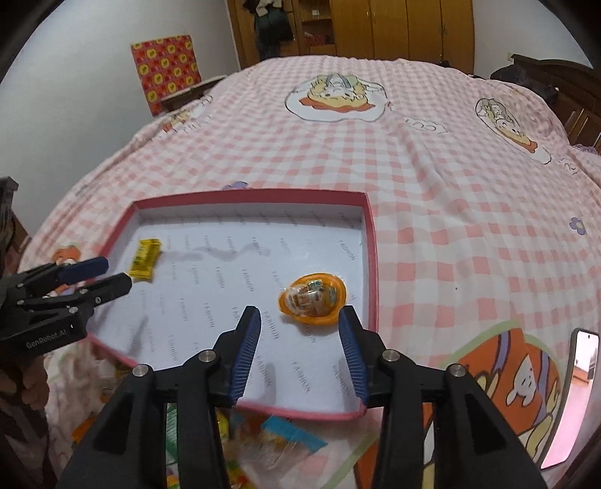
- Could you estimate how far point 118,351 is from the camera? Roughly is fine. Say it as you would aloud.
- Six inches.
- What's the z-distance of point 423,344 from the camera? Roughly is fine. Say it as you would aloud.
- Five inches.
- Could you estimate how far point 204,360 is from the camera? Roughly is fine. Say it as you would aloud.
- Three inches.
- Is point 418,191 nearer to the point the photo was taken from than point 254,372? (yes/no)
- No.
